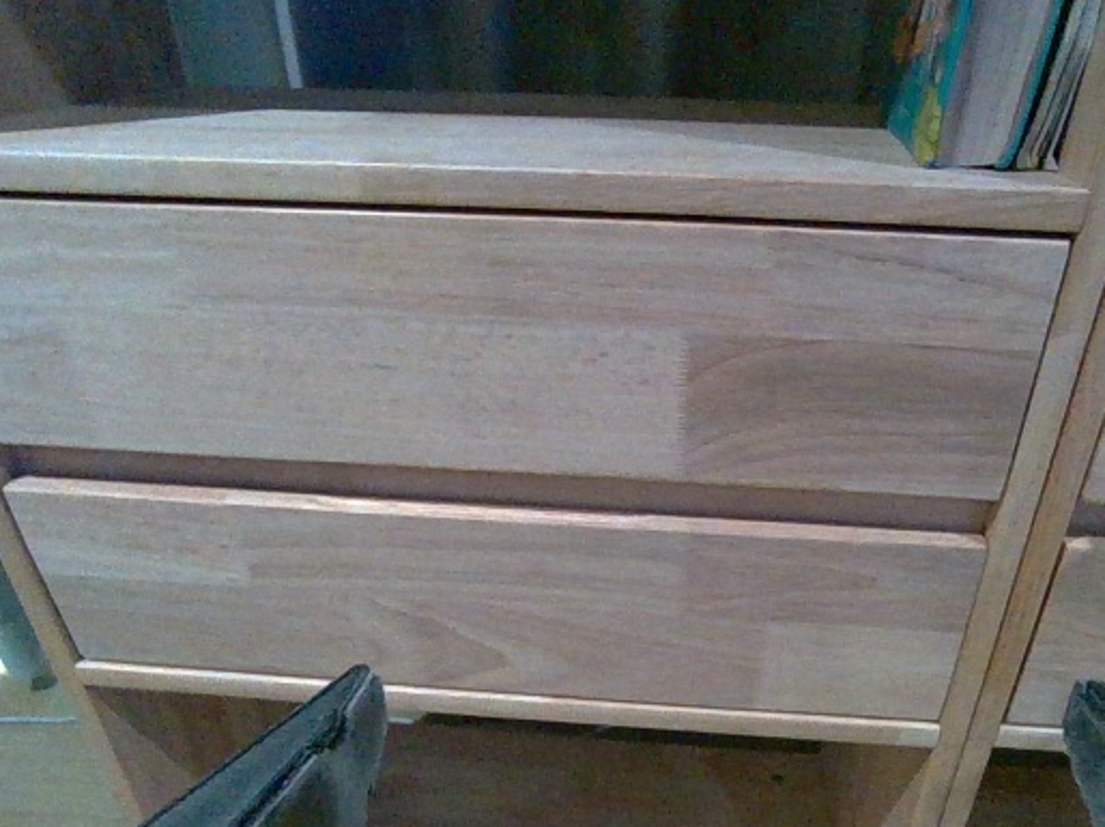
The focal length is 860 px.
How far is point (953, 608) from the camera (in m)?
0.47
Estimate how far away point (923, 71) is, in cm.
41.7
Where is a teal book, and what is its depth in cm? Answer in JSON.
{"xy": [970, 86], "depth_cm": 37.0}
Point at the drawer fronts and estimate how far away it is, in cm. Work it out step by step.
Position in the image: (495, 344)
Edges: (501, 477), (513, 219)
Size in the image = sqrt((513 - 501)^2 + (477 - 219)^2) = 258 px
Physical size ≈ 12.9 cm
Distance = focal length * physical size / size in the image = 860 * 12.9 / 258 = 43.0 cm
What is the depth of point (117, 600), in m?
0.51
